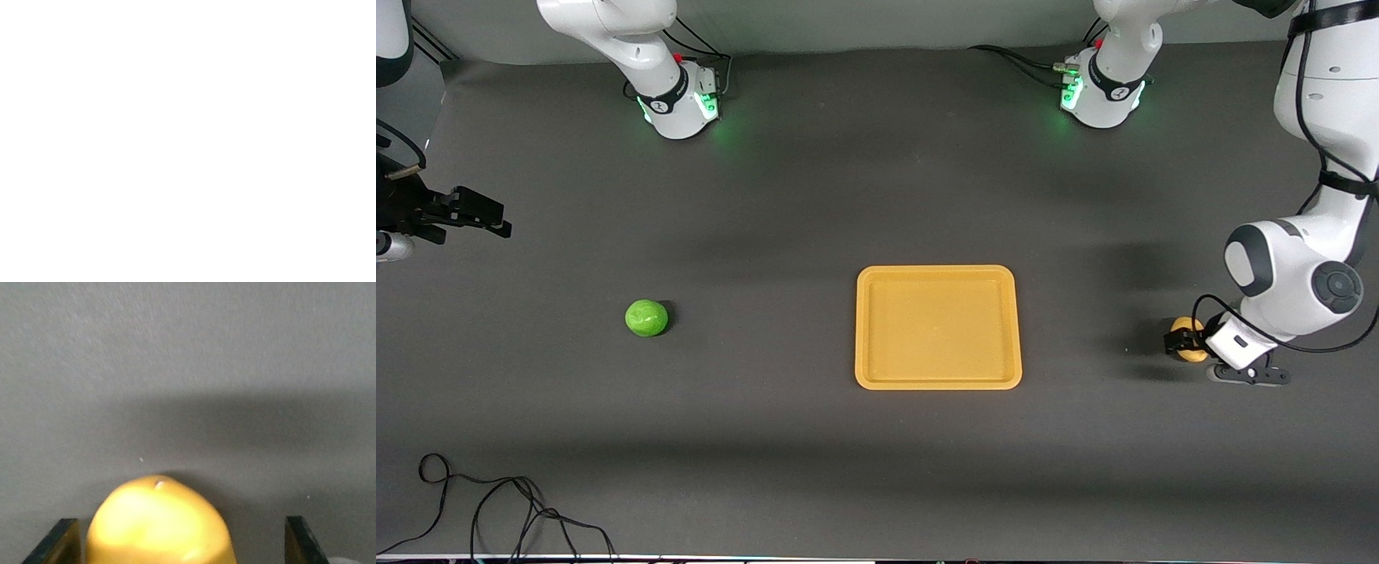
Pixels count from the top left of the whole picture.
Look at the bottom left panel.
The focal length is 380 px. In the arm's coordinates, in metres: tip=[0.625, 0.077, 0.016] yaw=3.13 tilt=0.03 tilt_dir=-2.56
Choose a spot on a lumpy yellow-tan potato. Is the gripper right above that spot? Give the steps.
Lumpy yellow-tan potato: at (161, 558)
Going straight down, the gripper lands at: (183, 544)
Gap right in the picture ≈ -0.007 m
Gap up in the picture ≈ 0.006 m, after correcting for the viewing angle (in raw pixels, the point is below the landing spot)
Picture right, in the arm's axes = (cos(yaw), sin(yaw)) = (cos(3.13), sin(3.13)) = (-1.000, 0.012)
Picture up, in the arm's axes = (-sin(yaw), cos(yaw)) = (-0.012, -1.000)
Move = gap right × picture right + gap up × picture up = -0.007 × (-1.000, 0.012) + 0.006 × (-0.012, -1.000) = (0.007, -0.006) m
Target = tip + move = (0.625, 0.077) + (0.007, -0.006) = (0.632, 0.071) m
Length of the move = √(0.007² + (-0.006)²) = 0.009 m
Lined up (within 0.02 m)? 0.009 < 0.02, so yes
